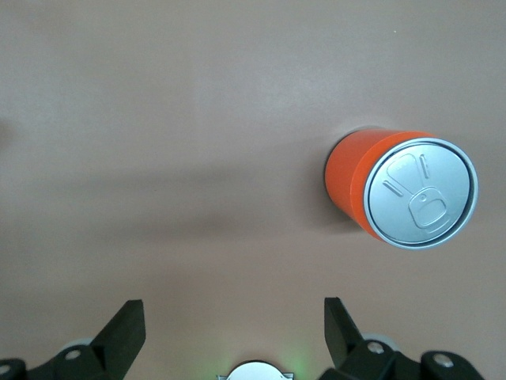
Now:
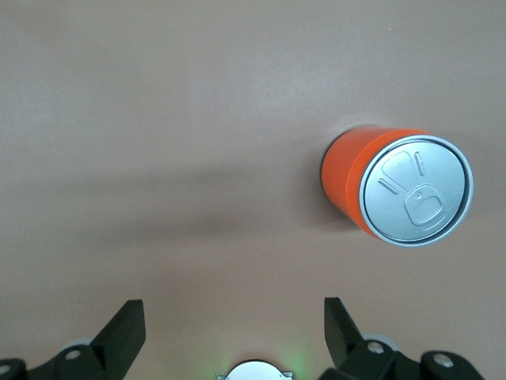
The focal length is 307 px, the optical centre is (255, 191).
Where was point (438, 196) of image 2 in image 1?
[442, 199]
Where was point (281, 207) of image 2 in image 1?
[284, 208]
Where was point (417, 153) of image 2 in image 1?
[422, 156]
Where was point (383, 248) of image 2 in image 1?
[386, 251]
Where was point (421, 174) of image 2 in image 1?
[426, 177]
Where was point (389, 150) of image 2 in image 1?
[394, 153]
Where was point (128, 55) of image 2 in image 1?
[133, 55]
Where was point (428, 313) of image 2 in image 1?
[430, 315]
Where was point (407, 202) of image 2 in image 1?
[412, 204]
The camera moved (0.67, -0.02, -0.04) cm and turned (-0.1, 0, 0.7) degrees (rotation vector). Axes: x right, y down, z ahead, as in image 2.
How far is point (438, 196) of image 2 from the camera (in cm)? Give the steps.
Match in image 1: (442, 199)
Lens distortion: small
Corrected for the turn = (442, 199) rotated by (0.1, 0, -0.7) degrees = (442, 196)
Disparity in x = 442 − 438 = 4 px, too small to triangulate
Depth by eye ≈ 43.7 cm
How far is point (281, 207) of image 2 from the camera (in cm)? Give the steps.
Match in image 1: (284, 208)
Lens distortion: small
Corrected for the turn = (284, 208) rotated by (0.1, 0, -0.7) degrees = (284, 207)
Disparity in x = 284 − 281 = 3 px, too small to triangulate
Depth by eye ≈ 64.8 cm
